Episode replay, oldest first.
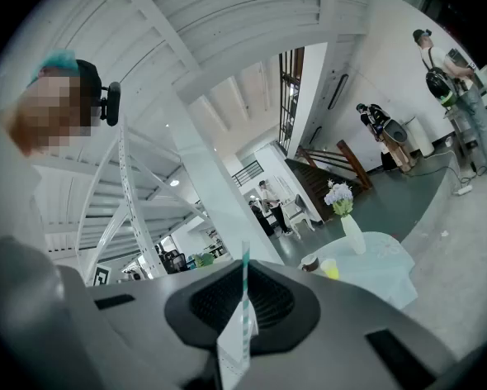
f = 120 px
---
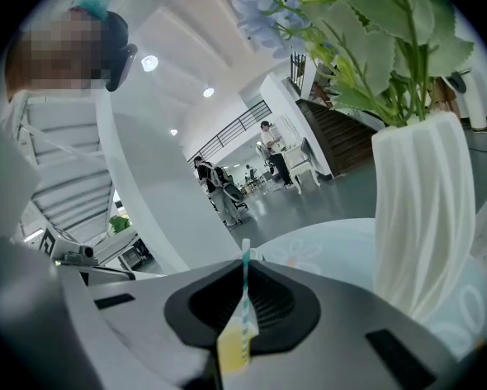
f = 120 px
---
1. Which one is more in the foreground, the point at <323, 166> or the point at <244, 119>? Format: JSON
{"result": "point at <323, 166>"}
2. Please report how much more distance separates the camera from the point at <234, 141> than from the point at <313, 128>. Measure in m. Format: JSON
{"result_m": 3.84}
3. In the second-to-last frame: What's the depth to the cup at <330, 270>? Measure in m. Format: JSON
{"result_m": 0.42}
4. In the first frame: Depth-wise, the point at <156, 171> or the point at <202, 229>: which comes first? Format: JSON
{"result": "point at <156, 171>"}
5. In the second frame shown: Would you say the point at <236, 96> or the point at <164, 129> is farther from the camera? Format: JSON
{"result": "point at <236, 96>"}
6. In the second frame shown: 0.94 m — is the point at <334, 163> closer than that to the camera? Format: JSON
{"result": false}
